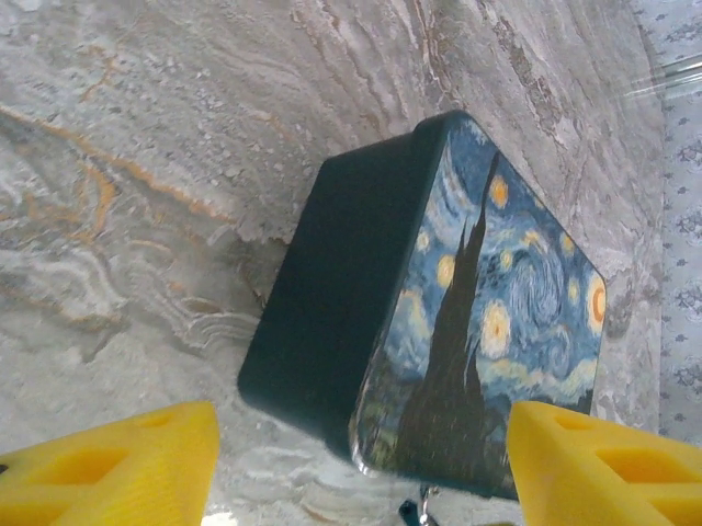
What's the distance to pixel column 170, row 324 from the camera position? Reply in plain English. Pixel column 170, row 324 has a depth from the camera of 0.159 meters.
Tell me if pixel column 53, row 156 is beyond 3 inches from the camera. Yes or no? Yes
